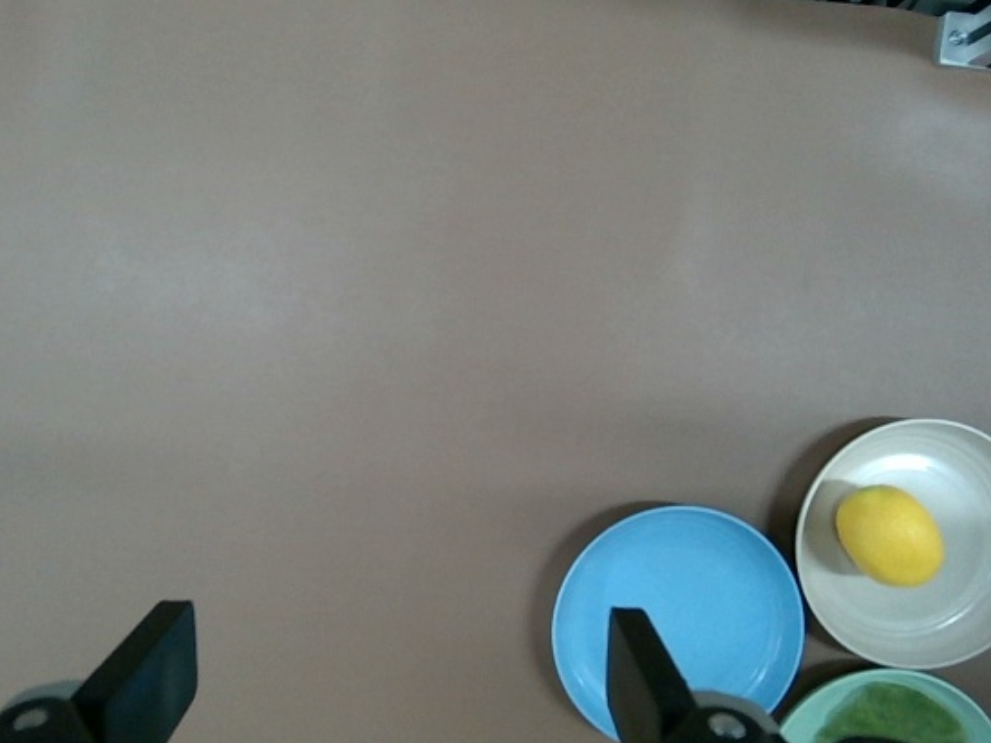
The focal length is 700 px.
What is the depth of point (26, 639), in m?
0.559
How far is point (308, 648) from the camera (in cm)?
56.2
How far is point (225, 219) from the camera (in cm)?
55.3
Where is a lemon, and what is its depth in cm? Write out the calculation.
Location: (888, 537)
Endpoints: (859, 568), (922, 505)
Span in pixels = sqrt((922 - 859)**2 + (568 - 505)**2) = 89 px
Real span ~ 6.3 cm
Depth = focal length * real span / span in pixels = 700 * 6.3 / 89 = 49.6 cm
